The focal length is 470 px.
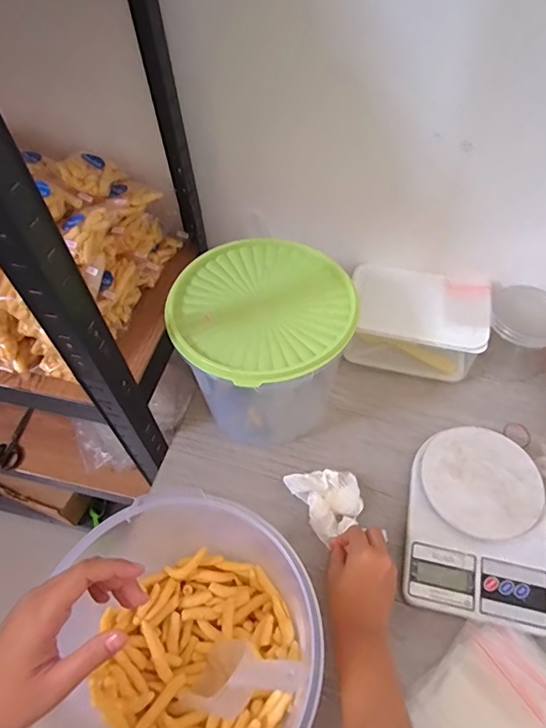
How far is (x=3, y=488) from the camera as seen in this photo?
1211mm

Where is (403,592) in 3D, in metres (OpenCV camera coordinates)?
(0.141, 0.246, 0.502)

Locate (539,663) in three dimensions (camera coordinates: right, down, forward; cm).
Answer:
(26.3, 29.5, 46.0)

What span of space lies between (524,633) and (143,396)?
0.496 m

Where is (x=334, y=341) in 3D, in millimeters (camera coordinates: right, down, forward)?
(63, -23, 474)

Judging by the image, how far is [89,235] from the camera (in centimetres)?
54.8

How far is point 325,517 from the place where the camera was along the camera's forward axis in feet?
1.766

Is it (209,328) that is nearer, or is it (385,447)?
(209,328)

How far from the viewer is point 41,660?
0.286m

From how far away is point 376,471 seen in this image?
0.589 metres

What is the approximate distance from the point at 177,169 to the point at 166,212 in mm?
73

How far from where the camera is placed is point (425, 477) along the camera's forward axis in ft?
1.813

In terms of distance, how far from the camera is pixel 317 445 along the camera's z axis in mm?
615

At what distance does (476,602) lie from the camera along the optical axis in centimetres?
48.7

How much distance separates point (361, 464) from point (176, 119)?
490mm

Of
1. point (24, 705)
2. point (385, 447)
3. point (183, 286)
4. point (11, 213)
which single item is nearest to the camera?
point (24, 705)

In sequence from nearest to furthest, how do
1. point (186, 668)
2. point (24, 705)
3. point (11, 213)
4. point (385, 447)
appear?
point (24, 705)
point (11, 213)
point (186, 668)
point (385, 447)

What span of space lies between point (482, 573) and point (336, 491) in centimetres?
17.6

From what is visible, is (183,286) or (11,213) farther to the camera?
(183,286)

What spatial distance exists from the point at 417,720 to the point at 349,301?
413mm

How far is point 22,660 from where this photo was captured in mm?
281

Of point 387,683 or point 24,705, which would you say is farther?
point 387,683

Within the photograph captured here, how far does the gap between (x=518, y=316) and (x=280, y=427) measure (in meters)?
0.359
